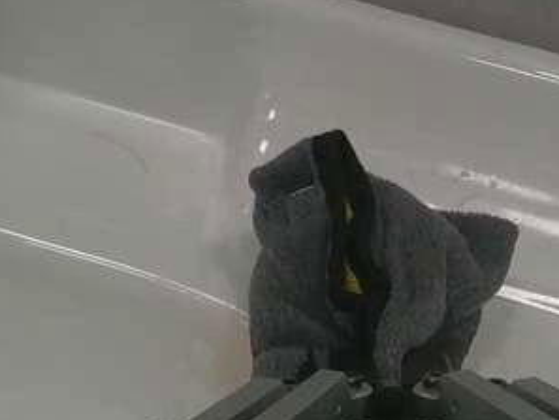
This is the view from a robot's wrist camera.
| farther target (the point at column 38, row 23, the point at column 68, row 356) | the point at column 38, row 23 |
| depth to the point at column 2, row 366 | 246 millimetres |
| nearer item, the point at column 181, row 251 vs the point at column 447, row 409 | the point at column 447, row 409 |
